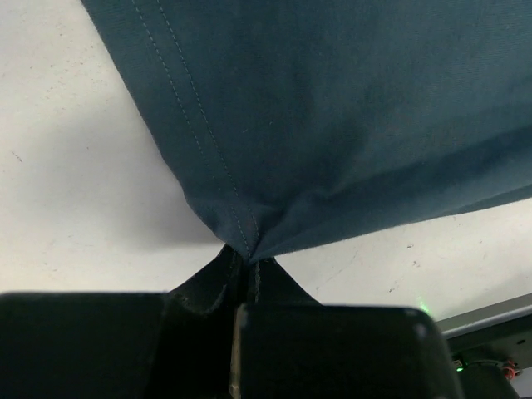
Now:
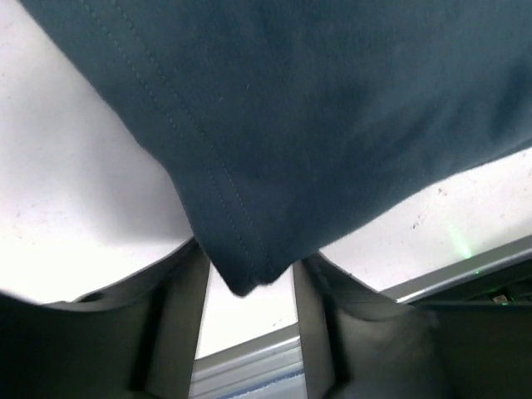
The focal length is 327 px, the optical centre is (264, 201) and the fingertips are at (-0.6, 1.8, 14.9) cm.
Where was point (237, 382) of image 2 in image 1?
out of view
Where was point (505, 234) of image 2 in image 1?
[462, 306]
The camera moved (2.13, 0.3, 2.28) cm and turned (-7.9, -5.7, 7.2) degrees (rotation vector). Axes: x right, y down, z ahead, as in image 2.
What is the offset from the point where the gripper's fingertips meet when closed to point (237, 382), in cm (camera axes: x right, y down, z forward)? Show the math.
Match in image 1: out of view, so can't triangulate
Estimated depth ≈ 28.6 cm
Right of the camera ≈ -2.4 cm
Down from the camera ≈ 16.0 cm
Offset = (right, down, depth) - fingertips = (-2.4, 16.0, 28.6) - (-0.6, 1.8, 14.9) = (-1.8, 14.2, 13.7) cm
If I closed now, would that point be between the fingertips? no
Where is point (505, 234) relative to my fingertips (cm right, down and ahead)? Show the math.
Match in image 1: (462, 306)
Lens distortion: small
With the camera's turn undone = (462, 306) rotated by (7.9, 5.7, -7.2) degrees = (512, 235)
Parallax in x = 512 - 505 = 7 px, too small to triangulate
Estimated depth ≈ 18.5 cm
Right of the camera ≈ 13.9 cm
Down from the camera ≈ 1.9 cm
Offset = (right, down, depth) - fingertips = (13.9, 1.9, 18.5) - (-0.6, 1.8, 14.9) = (14.5, 0.1, 3.6) cm
If I closed now, would that point be between the fingertips? no
